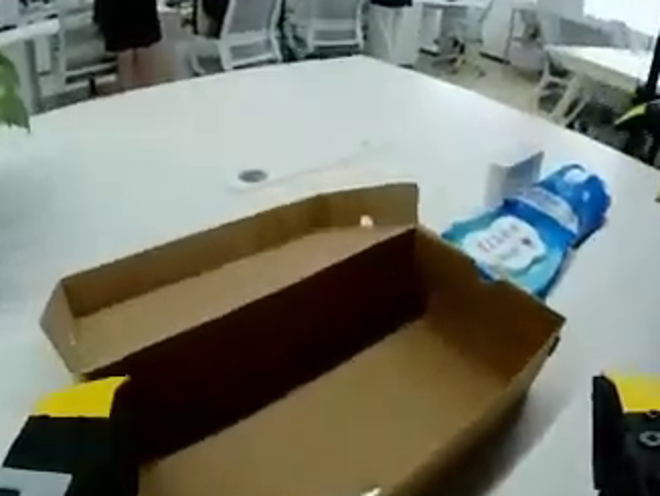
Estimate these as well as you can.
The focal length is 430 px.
Ranking pixel (x=650, y=29) and the shoe box @ (x=312, y=381) by distance from the camera, which comes out farther?
[A] the shoe box @ (x=312, y=381)
[B] pixel (x=650, y=29)
Answer: [B] pixel (x=650, y=29)
Pixel (x=373, y=116) vs pixel (x=371, y=27): is the first one farther from the camera?
[A] Yes
[B] No
Answer: [B] No
Give the depth of pixel (x=551, y=448) relative to the camera.
[A] 0.127 m
[B] 0.275 m
Answer: [B] 0.275 m
